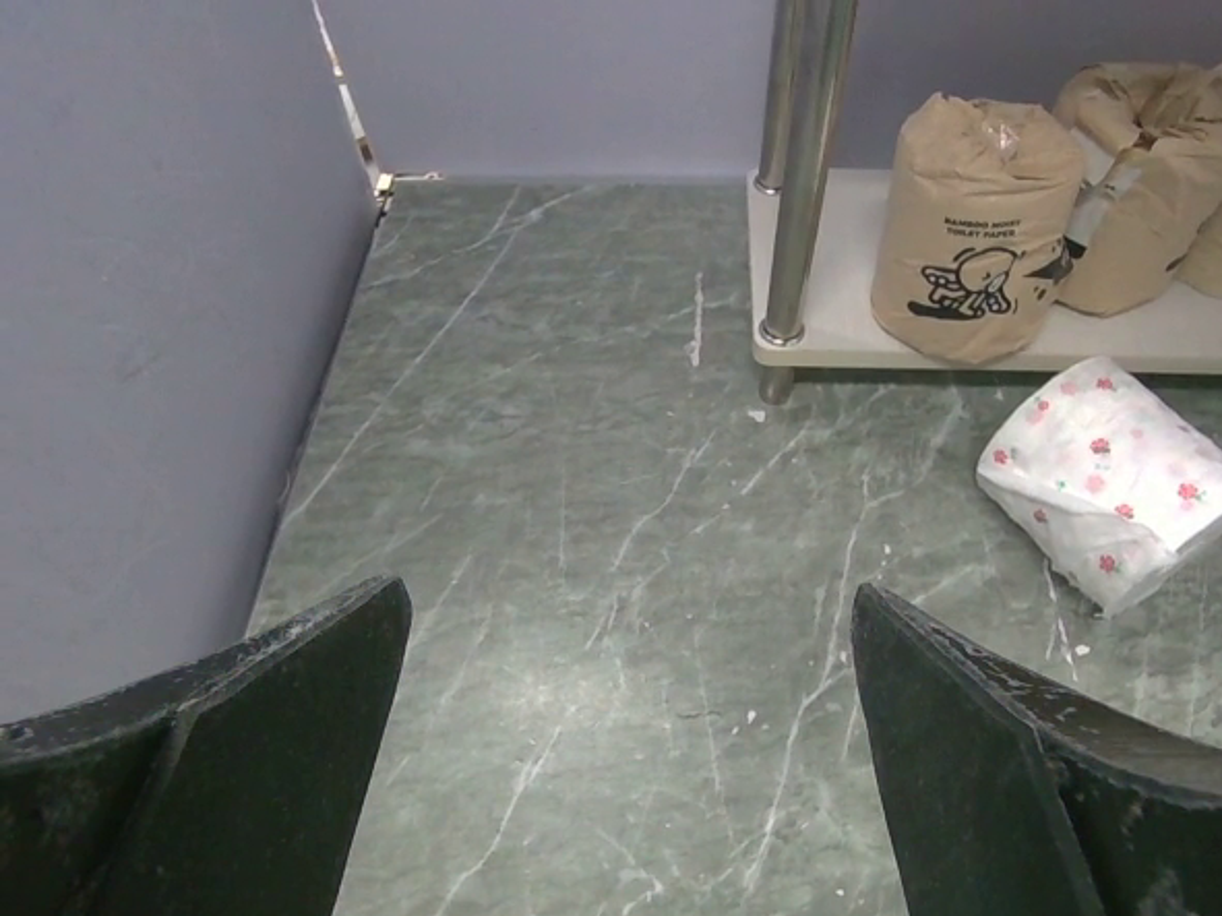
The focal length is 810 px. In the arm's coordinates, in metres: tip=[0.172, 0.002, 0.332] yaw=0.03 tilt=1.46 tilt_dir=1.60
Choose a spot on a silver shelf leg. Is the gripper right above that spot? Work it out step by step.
Silver shelf leg: at (815, 123)
Going straight down, the gripper lands at: (663, 886)
Gap right in the image ~ 0.077 m
Gap up in the image ~ 0.325 m
Image right, in the arm's axes = (cos(yaw), sin(yaw)) = (cos(0.03), sin(0.03)) = (1.000, 0.030)
Image up, in the arm's axes = (-sin(yaw), cos(yaw)) = (-0.030, 1.000)
Move = gap right * image right + gap up * image up = 0.077 * (1.000, 0.030) + 0.325 * (-0.030, 1.000) = (0.067, 0.327) m
Goal = tip + move = (0.172, 0.002) + (0.067, 0.327) = (0.239, 0.329) m
Distance to move = sqrt(0.067**2 + 0.327**2) = 0.334 m
Lined up (within 0.02 m)? 0.334 >= 0.02, so no
